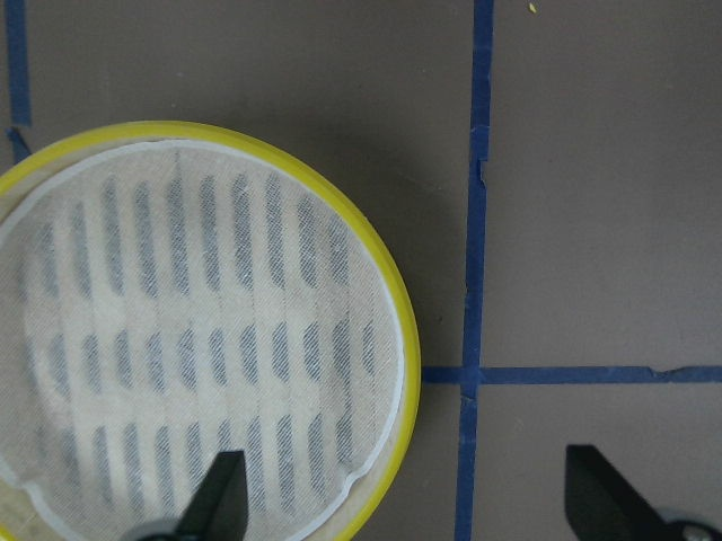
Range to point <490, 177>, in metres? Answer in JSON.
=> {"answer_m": 0.282}
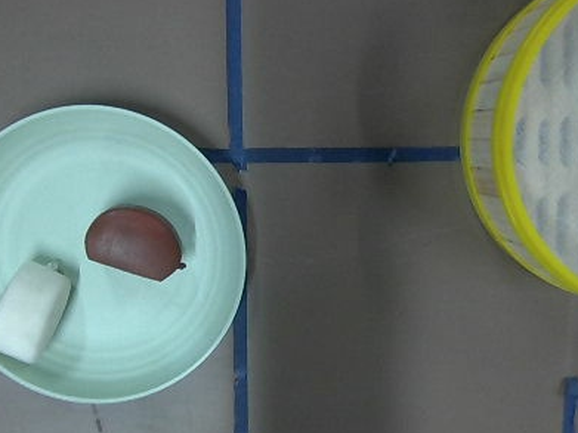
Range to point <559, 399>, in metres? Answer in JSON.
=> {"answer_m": 0.510}
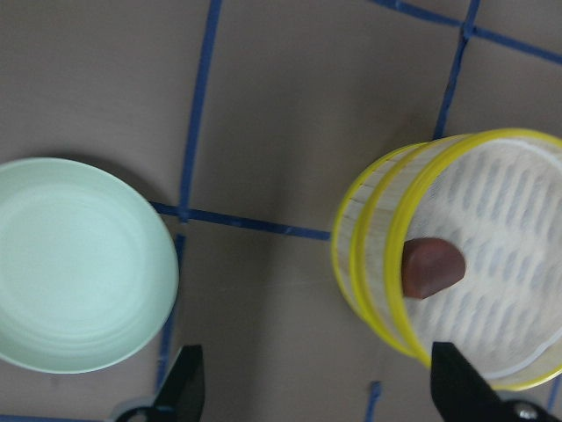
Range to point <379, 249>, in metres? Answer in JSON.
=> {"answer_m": 0.324}
